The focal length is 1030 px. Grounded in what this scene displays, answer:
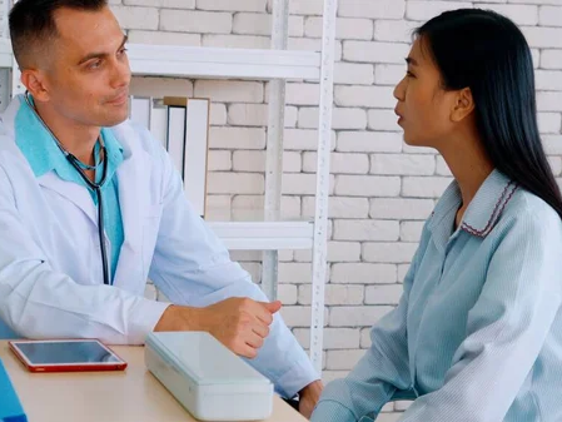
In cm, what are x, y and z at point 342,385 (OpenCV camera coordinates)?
(11, 31, 186)

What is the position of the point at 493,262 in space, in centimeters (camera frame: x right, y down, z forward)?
(33, 8, 159)

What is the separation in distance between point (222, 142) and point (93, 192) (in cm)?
119

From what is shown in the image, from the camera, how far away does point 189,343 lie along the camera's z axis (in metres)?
1.37

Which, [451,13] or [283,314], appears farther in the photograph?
[283,314]

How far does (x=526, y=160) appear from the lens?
1707 millimetres

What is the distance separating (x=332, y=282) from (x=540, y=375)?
1805mm

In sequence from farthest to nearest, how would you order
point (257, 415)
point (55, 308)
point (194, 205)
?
point (194, 205), point (55, 308), point (257, 415)

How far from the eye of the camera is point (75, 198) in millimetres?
2010

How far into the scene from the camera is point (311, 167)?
331cm

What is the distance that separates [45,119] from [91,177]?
0.62 feet

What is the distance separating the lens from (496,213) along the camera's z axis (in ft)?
5.47

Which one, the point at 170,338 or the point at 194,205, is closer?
the point at 170,338

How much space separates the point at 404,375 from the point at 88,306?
61 cm

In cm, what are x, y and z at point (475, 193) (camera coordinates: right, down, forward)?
(34, -3, 180)

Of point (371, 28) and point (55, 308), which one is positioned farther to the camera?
point (371, 28)

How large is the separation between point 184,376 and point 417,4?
2380 millimetres

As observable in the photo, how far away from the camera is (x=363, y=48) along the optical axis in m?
3.33

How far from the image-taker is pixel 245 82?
3.23 metres

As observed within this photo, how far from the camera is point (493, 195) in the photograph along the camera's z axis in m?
1.70

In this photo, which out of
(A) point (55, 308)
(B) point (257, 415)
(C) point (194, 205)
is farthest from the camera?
(C) point (194, 205)

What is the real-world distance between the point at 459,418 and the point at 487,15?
68 cm

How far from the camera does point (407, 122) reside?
1.89 meters
